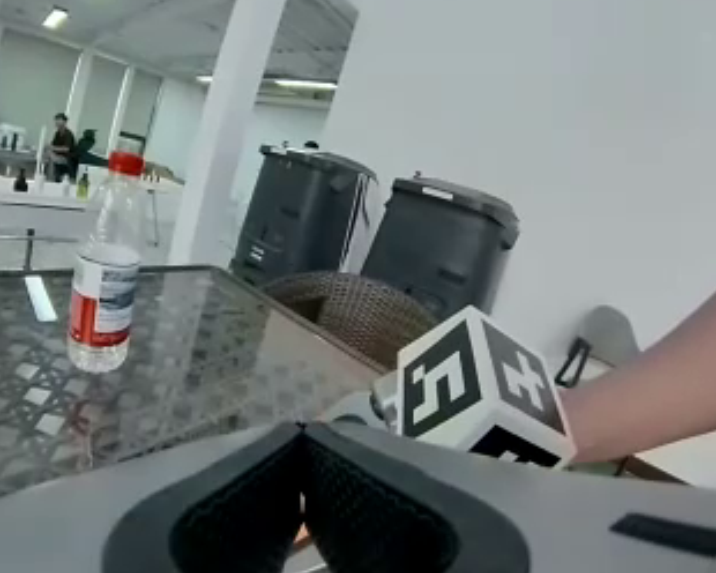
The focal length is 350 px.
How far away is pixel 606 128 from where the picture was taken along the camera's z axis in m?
1.61

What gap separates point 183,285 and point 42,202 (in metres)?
1.31

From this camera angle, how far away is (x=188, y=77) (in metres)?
4.63

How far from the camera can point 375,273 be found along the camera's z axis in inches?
59.57

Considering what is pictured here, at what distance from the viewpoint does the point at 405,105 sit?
2.14 metres

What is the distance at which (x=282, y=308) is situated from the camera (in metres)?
0.61

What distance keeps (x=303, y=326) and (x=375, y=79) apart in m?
2.24

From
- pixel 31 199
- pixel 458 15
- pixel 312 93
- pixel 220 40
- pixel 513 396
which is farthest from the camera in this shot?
pixel 312 93

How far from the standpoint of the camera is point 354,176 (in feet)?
5.69

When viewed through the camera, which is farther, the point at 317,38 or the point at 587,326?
the point at 317,38

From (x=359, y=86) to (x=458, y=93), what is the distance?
73.4cm

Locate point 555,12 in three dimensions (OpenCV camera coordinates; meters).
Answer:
(1.238, -1.560, 1.623)

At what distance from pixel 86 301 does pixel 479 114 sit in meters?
2.19

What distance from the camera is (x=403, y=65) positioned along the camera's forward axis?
2.12m

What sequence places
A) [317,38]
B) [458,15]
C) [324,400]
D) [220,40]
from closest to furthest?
[324,400] → [458,15] → [317,38] → [220,40]

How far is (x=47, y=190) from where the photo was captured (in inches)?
47.89

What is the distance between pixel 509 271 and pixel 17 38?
6441mm

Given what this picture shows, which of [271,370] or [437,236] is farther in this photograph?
[437,236]

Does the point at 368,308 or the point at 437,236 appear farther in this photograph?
the point at 437,236

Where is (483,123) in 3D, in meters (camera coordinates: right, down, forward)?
(0.767, -0.941, 1.919)

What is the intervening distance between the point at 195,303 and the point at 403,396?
0.44 m

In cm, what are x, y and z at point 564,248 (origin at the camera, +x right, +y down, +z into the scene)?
(111.2, -18.7, 178.3)

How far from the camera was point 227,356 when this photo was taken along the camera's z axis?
427mm
